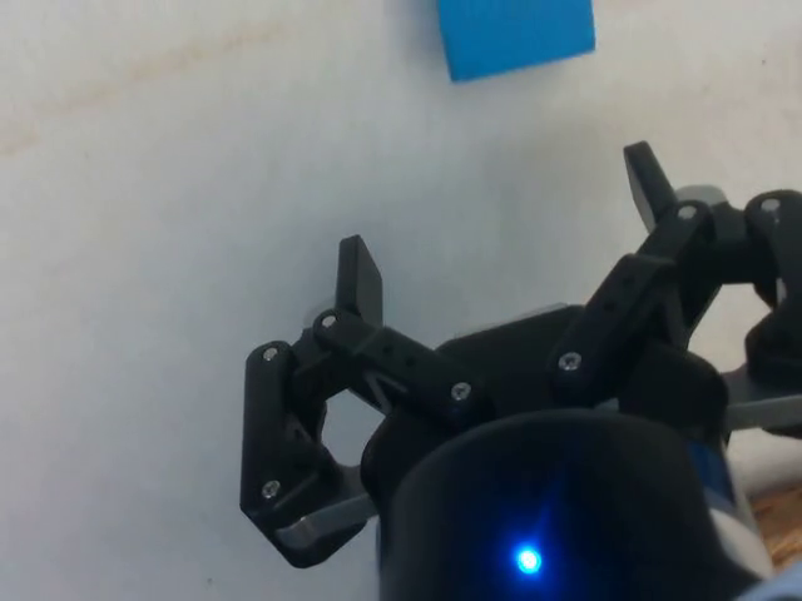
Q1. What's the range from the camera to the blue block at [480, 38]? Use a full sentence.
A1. The range from the camera to the blue block at [480, 38] is 25.0 cm.

